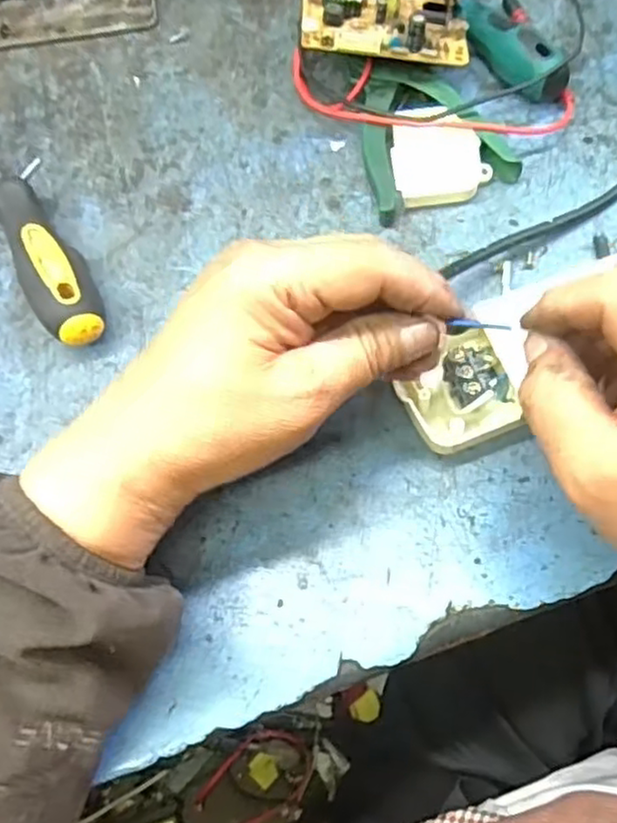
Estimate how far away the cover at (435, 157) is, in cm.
40.1
